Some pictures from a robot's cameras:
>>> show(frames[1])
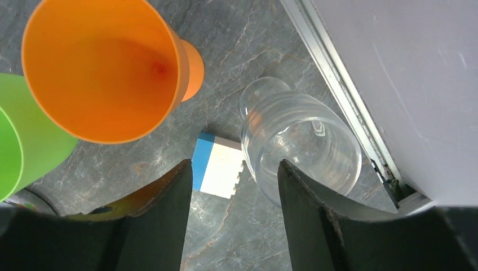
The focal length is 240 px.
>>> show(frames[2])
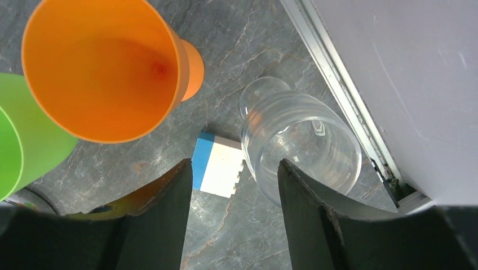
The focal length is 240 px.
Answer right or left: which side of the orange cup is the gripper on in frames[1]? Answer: Right
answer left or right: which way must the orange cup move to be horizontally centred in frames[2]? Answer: Right
